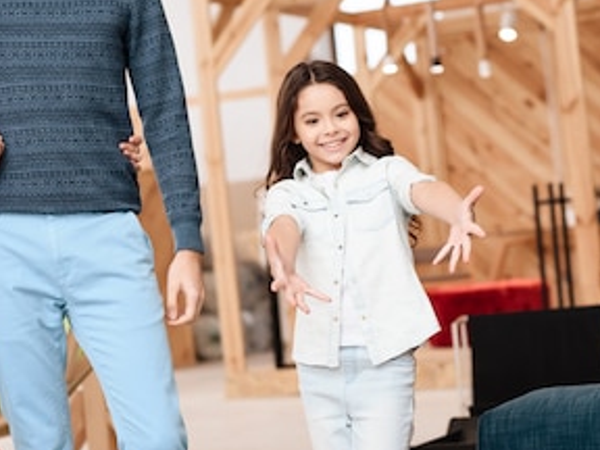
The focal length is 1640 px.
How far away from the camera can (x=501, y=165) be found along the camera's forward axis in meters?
12.4

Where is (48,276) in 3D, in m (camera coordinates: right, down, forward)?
(-0.47, 0.10, 3.07)

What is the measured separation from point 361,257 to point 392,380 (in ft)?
0.91

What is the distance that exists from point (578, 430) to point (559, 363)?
6.28 feet

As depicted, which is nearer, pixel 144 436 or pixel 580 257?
pixel 144 436

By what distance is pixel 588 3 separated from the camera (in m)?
11.3

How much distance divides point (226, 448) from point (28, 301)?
4.42 m

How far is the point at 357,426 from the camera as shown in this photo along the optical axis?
3.45m

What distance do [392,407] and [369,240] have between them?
1.20ft

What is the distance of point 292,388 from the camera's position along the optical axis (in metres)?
9.60

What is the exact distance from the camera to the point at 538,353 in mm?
5280

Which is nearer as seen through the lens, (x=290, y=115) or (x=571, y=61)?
(x=290, y=115)

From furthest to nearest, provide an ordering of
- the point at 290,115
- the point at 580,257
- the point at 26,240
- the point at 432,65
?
the point at 432,65, the point at 580,257, the point at 290,115, the point at 26,240

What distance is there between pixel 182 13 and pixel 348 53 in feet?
5.23

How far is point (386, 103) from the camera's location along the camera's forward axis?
12.5 meters

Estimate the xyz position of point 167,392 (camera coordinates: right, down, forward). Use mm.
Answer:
(-249, 316, 3096)

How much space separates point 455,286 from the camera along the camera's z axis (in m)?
10.4

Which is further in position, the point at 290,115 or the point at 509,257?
the point at 509,257

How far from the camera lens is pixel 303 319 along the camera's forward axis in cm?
347

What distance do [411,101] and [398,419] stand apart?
919cm

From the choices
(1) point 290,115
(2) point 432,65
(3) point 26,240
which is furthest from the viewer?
(2) point 432,65

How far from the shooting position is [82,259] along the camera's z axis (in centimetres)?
307

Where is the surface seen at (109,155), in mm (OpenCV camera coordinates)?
(-365, -134, 3138)
